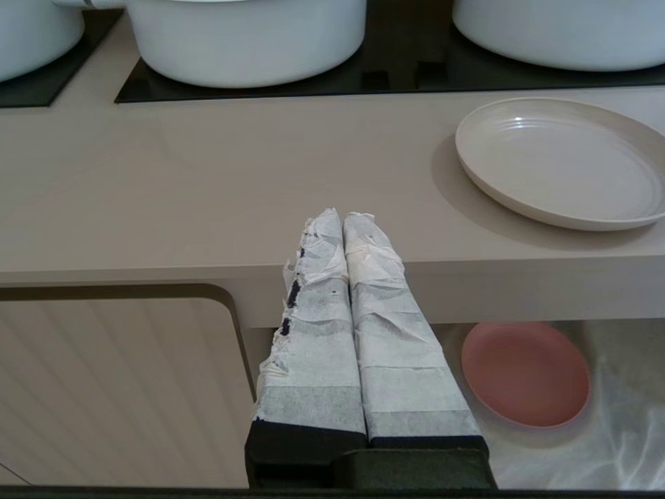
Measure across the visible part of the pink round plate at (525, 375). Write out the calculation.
Real span ≈ 19.7 cm
Edges: (465, 375), (589, 375)
Apparent span = 589 - 465 = 124 px
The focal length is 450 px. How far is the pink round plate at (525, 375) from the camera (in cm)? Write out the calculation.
Depth = focal length * real span / apparent span = 450 * 19.7 / 124 = 71.5 cm
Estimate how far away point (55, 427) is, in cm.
52.7
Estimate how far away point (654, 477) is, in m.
0.70
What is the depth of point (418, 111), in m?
0.50
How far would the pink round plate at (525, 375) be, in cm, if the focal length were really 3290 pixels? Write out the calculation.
Depth = focal length * real span / apparent span = 3290 * 19.7 / 124 = 522.7 cm
